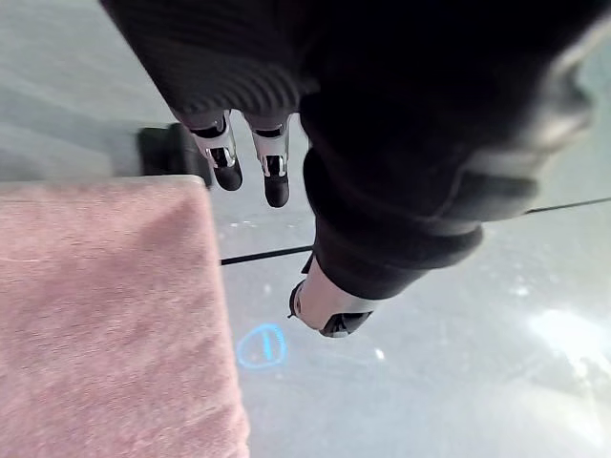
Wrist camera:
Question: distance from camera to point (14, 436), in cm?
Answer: 14.7 cm

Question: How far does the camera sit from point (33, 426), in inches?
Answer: 5.9 in

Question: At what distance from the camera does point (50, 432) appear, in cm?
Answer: 15.3 cm

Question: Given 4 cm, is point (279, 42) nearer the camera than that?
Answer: nope

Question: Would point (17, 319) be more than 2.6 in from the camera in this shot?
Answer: yep

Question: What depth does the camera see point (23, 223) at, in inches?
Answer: 6.4 in

